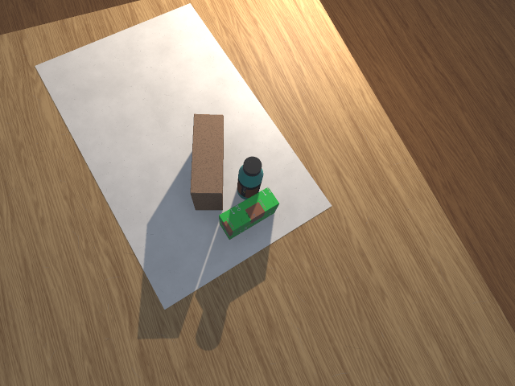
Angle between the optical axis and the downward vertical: 19 degrees
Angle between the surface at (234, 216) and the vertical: 90 degrees
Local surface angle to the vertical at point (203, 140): 90 degrees
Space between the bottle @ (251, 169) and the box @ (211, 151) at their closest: 27 millimetres
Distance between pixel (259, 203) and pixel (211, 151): 120 millimetres
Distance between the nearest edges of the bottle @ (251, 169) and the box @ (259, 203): 9 millimetres
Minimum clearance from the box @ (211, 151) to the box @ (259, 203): 19 millimetres
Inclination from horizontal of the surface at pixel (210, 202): 90 degrees
